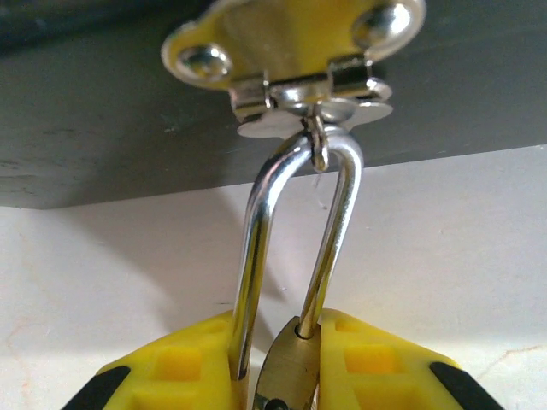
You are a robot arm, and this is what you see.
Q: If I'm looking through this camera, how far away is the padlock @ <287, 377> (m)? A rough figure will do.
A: Roughly 0.08 m from the viewpoint.
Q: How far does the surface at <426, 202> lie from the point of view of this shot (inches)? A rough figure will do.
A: Close to 4 in.
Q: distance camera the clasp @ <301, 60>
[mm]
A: It's about 41 mm away.
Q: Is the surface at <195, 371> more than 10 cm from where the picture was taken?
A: No
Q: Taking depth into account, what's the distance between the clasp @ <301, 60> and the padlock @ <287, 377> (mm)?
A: Roughly 68 mm in a straight line.
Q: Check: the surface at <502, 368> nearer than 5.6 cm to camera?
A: No
